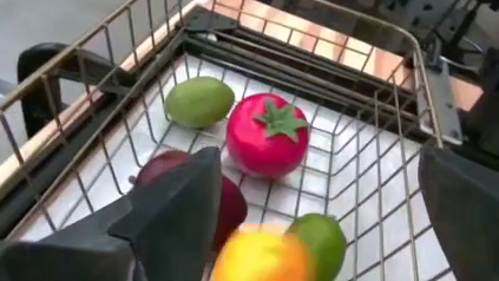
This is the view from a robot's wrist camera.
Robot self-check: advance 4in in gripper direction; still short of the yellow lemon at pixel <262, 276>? nope
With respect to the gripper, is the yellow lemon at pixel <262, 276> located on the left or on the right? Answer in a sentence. Relative to the end effector, the yellow lemon at pixel <262, 276> falls on the left.
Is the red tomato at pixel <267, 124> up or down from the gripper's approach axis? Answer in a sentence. In the end effector's frame, the vertical direction toward the red tomato at pixel <267, 124> is down.
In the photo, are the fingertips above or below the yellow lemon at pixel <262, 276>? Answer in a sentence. The fingertips appear above the yellow lemon at pixel <262, 276> in the photo.
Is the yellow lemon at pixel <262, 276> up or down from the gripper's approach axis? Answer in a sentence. In the gripper's own frame, the vertical direction toward the yellow lemon at pixel <262, 276> is down.
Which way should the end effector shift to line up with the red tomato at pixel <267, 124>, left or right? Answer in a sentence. To line up with the red tomato at pixel <267, 124>, the gripper must shift left.
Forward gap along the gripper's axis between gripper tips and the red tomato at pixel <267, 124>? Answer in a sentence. The axial distance from the jaws to the red tomato at pixel <267, 124> is 16.9cm.
